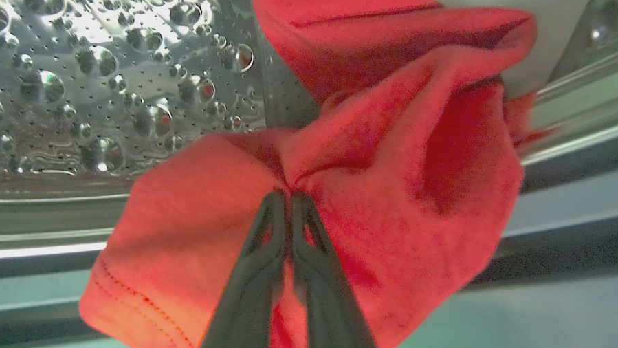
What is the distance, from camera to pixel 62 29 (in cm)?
21.3

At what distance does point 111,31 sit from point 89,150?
0.088 meters

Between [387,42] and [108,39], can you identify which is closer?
[387,42]

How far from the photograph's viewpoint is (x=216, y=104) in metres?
0.244

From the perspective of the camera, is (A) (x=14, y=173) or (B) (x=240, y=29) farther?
(B) (x=240, y=29)

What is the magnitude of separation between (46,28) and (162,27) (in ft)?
0.241

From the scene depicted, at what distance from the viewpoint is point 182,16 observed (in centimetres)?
24.6

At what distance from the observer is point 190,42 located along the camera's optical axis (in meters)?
0.245

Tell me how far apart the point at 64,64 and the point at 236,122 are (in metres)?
0.118

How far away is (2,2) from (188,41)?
117mm

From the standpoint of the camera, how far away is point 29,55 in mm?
200

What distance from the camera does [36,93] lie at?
0.650 feet

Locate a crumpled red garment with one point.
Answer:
(405,166)

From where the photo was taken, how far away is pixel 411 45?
0.162 m

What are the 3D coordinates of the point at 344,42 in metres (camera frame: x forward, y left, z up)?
(0.167, -0.017, 0.065)

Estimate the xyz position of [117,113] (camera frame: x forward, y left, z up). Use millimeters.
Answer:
(218, 128, 40)

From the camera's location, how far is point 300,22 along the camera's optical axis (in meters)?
0.166
